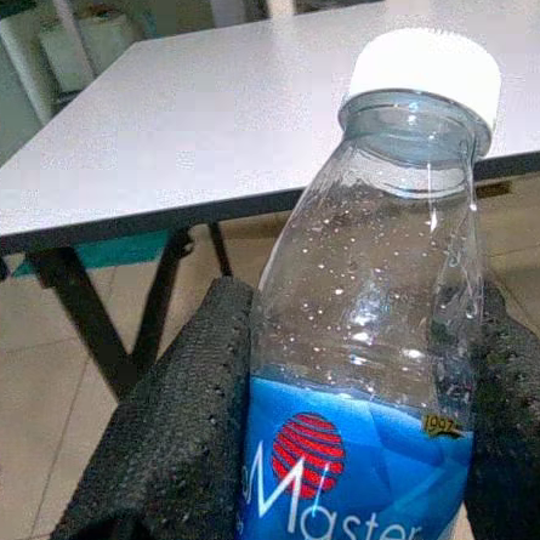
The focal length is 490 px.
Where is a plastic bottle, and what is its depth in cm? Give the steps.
Location: (367, 341)
Edge pixels: (254, 319), (479, 335)
Size in pixels = sqrt((479 - 254)^2 + (335 - 319)^2) = 226 px
Physical size ≈ 3.5 cm
Depth = focal length * physical size / size in pixels = 490 * 3.5 / 226 = 7.6 cm
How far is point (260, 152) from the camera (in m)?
0.39
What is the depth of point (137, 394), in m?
0.07
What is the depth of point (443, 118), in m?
0.08
